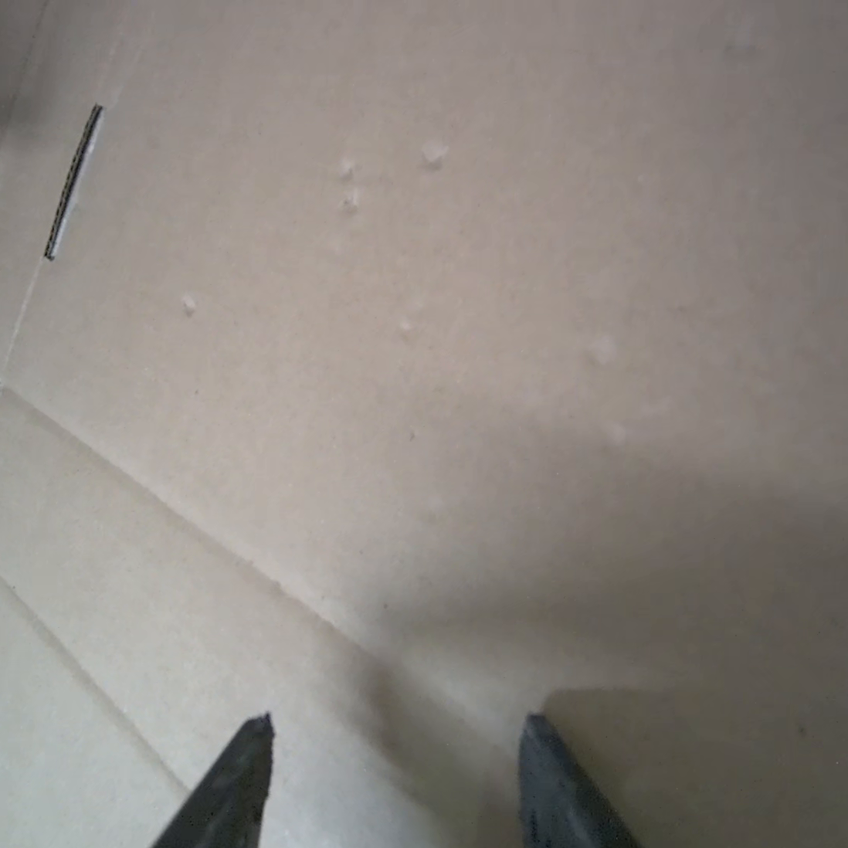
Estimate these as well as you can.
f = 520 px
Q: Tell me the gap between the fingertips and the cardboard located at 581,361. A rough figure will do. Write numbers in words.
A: eight centimetres
